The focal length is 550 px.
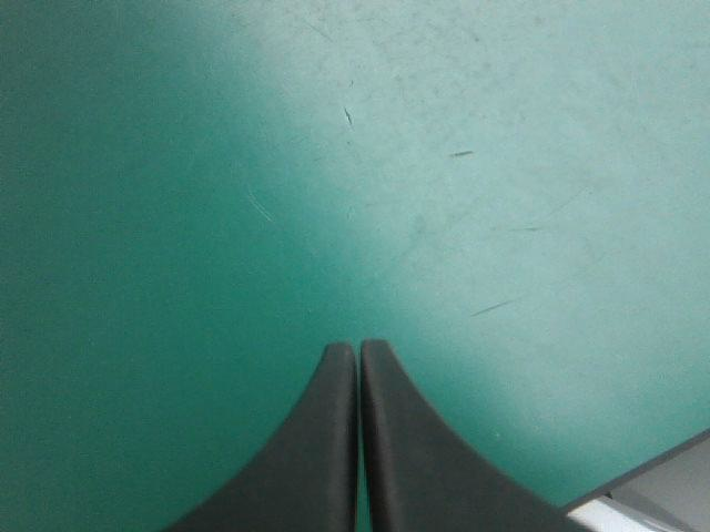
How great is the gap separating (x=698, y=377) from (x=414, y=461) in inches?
6.00

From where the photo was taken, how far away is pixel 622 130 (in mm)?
204

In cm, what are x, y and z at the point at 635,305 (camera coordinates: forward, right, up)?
(18.9, 9.7, -2.3)

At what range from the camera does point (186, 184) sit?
22.9cm

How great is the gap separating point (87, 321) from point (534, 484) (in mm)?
178

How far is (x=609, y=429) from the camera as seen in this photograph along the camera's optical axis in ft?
0.597

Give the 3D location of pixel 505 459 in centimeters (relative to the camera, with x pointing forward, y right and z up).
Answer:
(18.5, 5.2, -7.4)

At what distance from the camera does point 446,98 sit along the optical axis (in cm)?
21.9

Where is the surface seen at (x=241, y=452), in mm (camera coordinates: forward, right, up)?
(201, -40, -78)

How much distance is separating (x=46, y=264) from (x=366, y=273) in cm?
13.6

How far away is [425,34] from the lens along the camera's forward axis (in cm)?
22.7

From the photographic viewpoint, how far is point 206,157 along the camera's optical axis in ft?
0.755

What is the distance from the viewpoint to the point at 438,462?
0.237 ft

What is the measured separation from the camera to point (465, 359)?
195mm

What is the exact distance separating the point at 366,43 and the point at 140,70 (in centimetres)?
10.1

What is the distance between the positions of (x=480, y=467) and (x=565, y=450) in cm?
13.1

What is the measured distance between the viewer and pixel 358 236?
0.212 meters

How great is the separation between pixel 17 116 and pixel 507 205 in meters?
0.219
